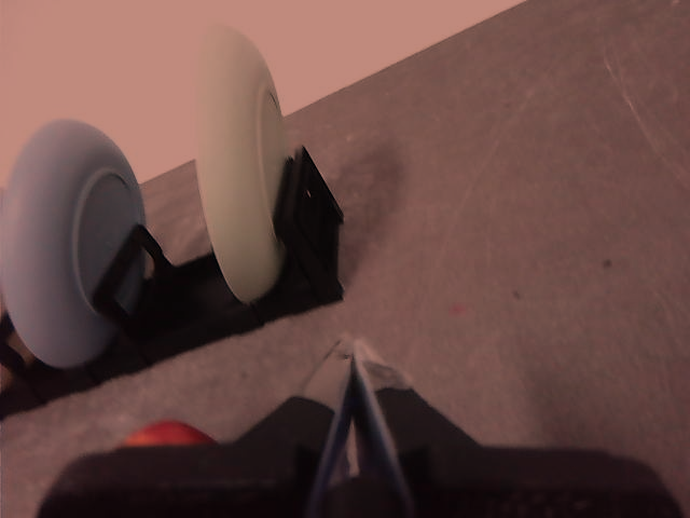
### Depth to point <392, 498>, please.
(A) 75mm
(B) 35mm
A

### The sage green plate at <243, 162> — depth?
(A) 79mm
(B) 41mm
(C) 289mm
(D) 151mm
C

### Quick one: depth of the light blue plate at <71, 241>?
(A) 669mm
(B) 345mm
B

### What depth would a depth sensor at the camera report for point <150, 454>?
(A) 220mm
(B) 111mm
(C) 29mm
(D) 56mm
D

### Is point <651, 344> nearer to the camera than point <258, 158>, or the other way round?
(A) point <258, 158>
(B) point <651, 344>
B

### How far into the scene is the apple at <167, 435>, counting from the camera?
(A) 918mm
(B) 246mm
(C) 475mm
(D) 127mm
B

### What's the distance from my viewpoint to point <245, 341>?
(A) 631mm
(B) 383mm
B

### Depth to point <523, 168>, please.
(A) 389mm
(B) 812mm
A

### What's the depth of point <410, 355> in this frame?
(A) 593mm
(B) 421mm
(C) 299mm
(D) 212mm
C

